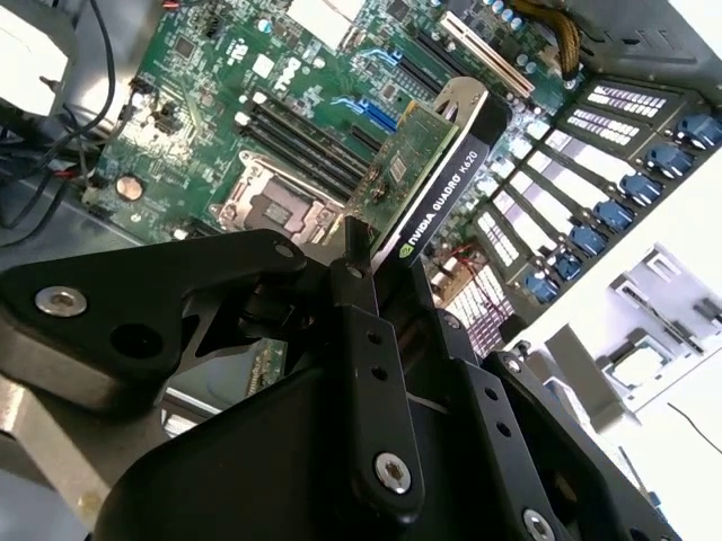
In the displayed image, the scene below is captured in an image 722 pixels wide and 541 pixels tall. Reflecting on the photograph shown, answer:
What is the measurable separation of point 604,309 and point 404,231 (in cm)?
41.0

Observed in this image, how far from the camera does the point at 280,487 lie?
63 mm

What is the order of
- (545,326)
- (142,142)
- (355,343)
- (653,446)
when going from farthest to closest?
(653,446)
(142,142)
(545,326)
(355,343)

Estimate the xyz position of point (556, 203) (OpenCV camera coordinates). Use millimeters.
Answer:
(134, -45, 301)

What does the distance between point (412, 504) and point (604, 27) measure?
303 mm

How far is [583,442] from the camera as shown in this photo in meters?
0.092

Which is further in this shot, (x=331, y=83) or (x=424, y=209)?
(x=331, y=83)

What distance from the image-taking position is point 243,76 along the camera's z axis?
33.4 centimetres

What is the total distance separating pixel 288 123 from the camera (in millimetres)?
348

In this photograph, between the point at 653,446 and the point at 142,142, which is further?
the point at 653,446

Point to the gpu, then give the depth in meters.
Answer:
(434, 169), 0.123 meters

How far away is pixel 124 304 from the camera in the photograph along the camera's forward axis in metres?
0.073

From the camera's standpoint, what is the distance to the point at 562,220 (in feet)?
0.943

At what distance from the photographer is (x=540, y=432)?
0.319ft

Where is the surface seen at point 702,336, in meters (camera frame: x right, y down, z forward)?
(0.370, 0.072, 0.477)

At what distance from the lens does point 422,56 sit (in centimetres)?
32.9

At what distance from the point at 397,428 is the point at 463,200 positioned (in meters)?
0.333

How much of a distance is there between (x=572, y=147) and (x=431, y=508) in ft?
1.033
